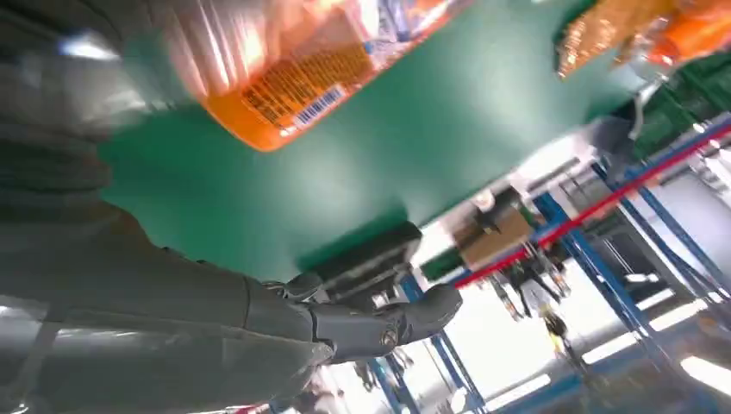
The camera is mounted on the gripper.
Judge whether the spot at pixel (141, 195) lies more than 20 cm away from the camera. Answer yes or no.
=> yes
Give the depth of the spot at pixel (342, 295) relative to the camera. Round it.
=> 34 in
